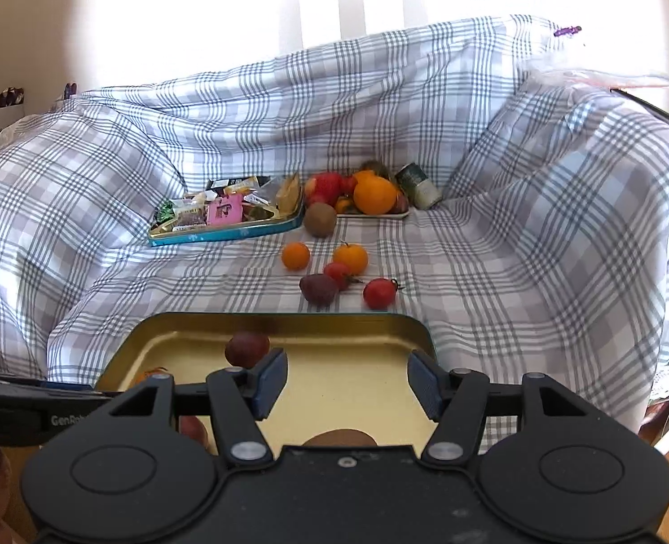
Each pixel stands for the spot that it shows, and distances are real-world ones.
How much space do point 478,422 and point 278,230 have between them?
0.519 m

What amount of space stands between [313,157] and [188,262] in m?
0.352

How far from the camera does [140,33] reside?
54.6 centimetres

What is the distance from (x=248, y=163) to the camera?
0.722 metres

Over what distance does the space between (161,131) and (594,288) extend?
82.1cm

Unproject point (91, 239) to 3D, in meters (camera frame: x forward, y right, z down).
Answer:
(0.503, -0.452, -0.060)

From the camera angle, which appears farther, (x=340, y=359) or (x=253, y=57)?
(x=253, y=57)

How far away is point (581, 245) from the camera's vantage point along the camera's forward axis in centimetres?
28.8

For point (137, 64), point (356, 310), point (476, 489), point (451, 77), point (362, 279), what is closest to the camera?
point (476, 489)

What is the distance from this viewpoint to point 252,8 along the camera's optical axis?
21.09 inches

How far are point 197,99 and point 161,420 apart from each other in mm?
722

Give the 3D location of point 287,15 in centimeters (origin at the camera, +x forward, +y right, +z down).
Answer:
(54.7, -10.5, -53.1)

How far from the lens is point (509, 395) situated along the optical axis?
7.9 centimetres

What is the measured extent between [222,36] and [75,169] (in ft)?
1.343

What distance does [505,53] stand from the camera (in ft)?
1.614

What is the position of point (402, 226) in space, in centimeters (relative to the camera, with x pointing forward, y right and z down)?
(55.7, 11.4, -7.7)

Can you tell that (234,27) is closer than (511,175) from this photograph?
No

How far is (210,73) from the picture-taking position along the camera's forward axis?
0.585 meters

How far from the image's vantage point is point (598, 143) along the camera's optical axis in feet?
0.841

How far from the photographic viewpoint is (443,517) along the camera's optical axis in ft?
0.129

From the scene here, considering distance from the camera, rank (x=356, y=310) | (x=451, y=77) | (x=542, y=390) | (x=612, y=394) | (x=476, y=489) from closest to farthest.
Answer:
1. (x=476, y=489)
2. (x=542, y=390)
3. (x=612, y=394)
4. (x=356, y=310)
5. (x=451, y=77)

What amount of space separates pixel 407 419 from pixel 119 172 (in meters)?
0.684

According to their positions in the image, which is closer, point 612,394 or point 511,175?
point 612,394
